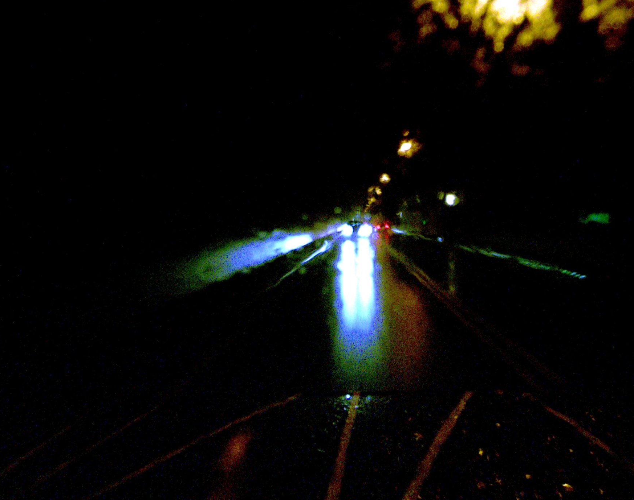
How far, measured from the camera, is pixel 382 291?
778 cm

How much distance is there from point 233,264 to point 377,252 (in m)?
9.29

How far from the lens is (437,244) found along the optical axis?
20.7 metres

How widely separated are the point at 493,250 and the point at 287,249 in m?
9.48

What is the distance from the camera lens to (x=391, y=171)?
22.1 m

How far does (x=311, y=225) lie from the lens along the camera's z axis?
24.1 metres

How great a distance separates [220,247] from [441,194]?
21666 mm

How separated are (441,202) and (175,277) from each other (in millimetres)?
24072

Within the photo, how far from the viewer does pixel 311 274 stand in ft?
35.1

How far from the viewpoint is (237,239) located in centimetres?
972

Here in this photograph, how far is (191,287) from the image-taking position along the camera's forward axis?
698 centimetres

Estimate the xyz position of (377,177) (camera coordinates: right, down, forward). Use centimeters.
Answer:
(467, -564, 2512)

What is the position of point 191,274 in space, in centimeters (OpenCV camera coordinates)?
(-250, 48, 703)

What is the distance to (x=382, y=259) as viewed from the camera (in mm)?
13875

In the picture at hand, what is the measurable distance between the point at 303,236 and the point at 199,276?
43.5 ft

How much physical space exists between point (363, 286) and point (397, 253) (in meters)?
8.10

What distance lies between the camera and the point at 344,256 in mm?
15743

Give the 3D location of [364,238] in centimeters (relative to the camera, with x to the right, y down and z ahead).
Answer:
(403, -98, 2805)
